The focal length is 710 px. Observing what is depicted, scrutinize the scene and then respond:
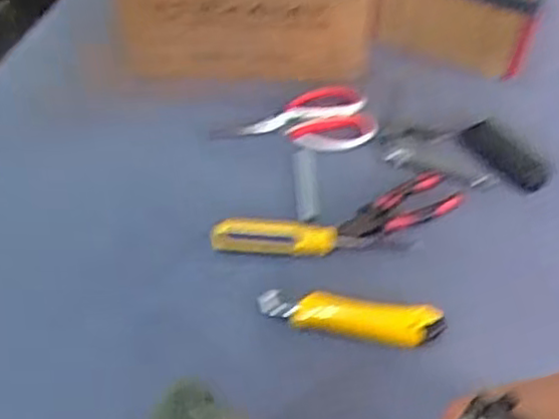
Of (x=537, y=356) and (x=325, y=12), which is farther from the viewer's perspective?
(x=325, y=12)

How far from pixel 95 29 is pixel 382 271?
0.422m

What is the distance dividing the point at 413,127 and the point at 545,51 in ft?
0.962

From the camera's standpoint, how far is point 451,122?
83.4 cm

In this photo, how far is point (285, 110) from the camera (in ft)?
2.784

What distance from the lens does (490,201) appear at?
76.0 cm

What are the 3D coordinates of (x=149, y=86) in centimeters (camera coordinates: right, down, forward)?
(-15.8, -14.9, 87.3)

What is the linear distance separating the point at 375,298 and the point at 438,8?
375 millimetres

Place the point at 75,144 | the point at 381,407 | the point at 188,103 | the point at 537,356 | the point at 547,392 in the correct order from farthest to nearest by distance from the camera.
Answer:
the point at 188,103 > the point at 75,144 > the point at 537,356 > the point at 381,407 > the point at 547,392

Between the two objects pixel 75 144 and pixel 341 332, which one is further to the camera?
pixel 75 144

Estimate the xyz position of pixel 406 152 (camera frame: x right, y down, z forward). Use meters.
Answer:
(0.146, -0.065, 0.804)

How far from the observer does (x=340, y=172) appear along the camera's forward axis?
797mm

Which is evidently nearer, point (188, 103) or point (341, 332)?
point (341, 332)

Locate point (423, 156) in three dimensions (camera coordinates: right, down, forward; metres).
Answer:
(0.164, -0.060, 0.802)

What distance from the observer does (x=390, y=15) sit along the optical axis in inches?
32.57

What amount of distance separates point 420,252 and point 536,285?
130mm

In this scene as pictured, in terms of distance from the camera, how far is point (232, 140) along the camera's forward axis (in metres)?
0.820

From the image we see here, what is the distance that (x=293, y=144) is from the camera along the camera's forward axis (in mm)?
823

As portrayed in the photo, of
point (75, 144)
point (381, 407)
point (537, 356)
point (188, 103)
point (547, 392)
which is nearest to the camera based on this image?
point (547, 392)

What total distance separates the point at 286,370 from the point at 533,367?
256 mm

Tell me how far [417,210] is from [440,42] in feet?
0.737

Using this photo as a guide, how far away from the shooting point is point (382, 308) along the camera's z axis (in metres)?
0.667

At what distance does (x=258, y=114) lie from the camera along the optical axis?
0.847 meters
